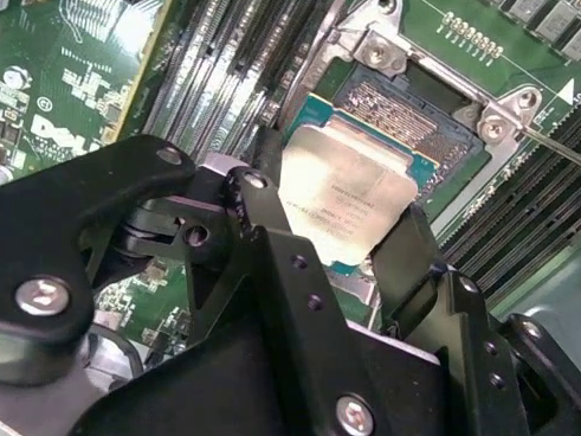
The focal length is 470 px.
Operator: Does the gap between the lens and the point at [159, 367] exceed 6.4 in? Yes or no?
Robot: no
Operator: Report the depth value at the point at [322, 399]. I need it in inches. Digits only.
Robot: 2.4
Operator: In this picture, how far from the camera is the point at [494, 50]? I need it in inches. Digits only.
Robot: 5.6
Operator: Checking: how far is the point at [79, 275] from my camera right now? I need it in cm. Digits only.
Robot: 6.6
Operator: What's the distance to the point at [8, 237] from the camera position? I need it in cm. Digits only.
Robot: 6.6
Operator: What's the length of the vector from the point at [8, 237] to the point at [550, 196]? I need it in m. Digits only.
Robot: 0.169
